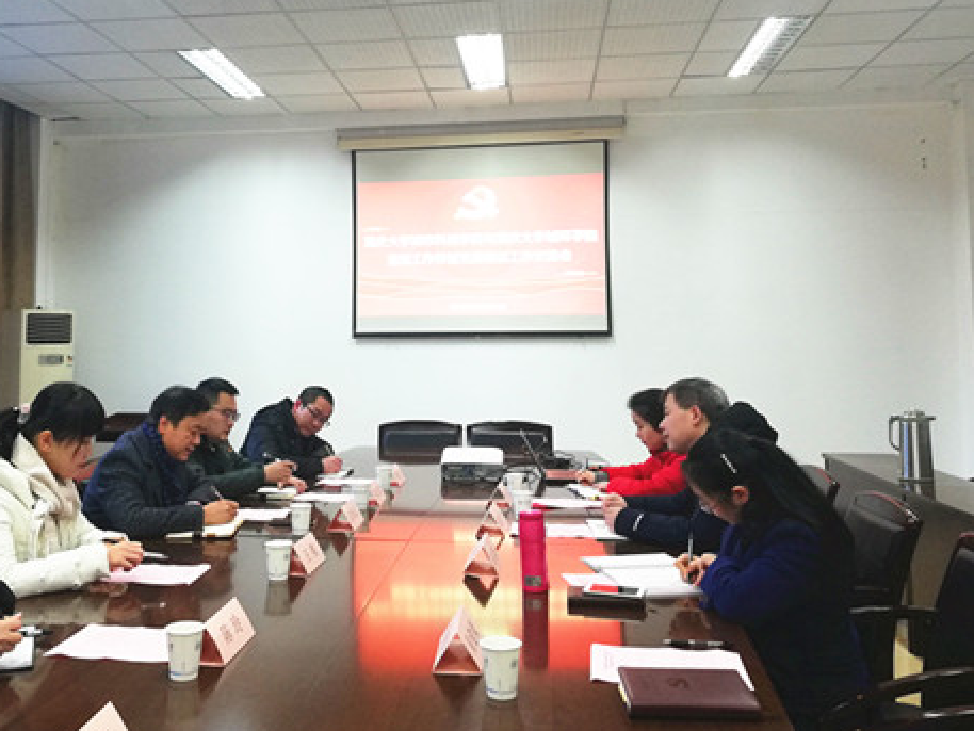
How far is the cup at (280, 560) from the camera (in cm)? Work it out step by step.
Endpoints: (278, 538), (280, 581)
True size ~ 11.0 cm
Size in pixels = sqrt((280 - 278)**2 + (581 - 538)**2) = 43 px
Focal length ~ 1000 px
Depth = focal length * true size / size in pixels = 1000 * 11.0 / 43 = 255.8 cm
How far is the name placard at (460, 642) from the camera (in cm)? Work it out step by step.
Endpoints: (460, 607), (459, 677)
True size ~ 13.4 cm
Size in pixels = sqrt((460 - 459)**2 + (677 - 607)**2) = 70 px
Depth = focal length * true size / size in pixels = 1000 * 13.4 / 70 = 191.4 cm
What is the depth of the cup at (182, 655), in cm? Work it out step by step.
Endpoints: (184, 620), (184, 683)
True size ~ 11.7 cm
Size in pixels = 683 - 620 = 63 px
Depth = focal length * true size / size in pixels = 1000 * 11.7 / 63 = 185.7 cm
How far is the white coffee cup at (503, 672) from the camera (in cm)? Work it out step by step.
Endpoints: (501, 635), (498, 701)
True size ~ 11.4 cm
Size in pixels = sqrt((501 - 498)**2 + (701 - 635)**2) = 66 px
Depth = focal length * true size / size in pixels = 1000 * 11.4 / 66 = 172.7 cm
